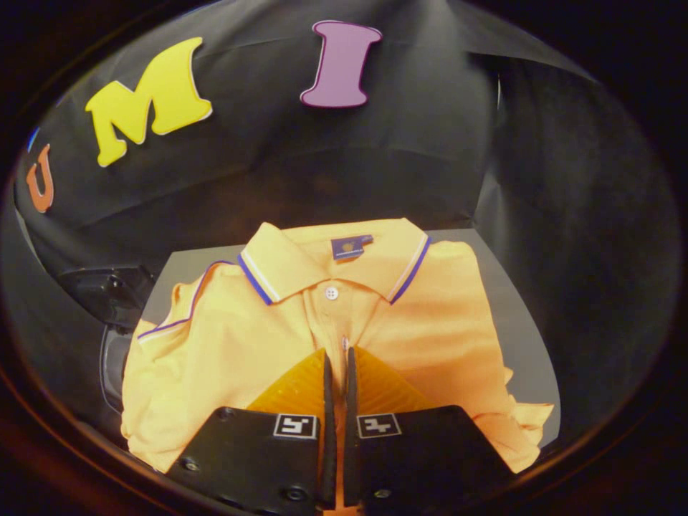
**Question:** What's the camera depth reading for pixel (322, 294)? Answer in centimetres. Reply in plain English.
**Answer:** Depth: 16.4cm.

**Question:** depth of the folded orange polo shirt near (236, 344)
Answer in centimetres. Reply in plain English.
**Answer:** It's roughly 13.9cm from the lens.

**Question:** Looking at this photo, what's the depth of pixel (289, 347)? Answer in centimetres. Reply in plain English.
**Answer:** Around 13.9cm.

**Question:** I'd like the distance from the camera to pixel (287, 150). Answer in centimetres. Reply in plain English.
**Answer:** I'd estimate 49.2cm.

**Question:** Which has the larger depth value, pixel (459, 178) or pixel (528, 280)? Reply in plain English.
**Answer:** It's pixel (459, 178).

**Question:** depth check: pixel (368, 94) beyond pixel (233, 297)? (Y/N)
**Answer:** Y

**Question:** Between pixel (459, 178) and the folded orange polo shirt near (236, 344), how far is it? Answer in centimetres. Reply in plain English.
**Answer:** ~58.2cm

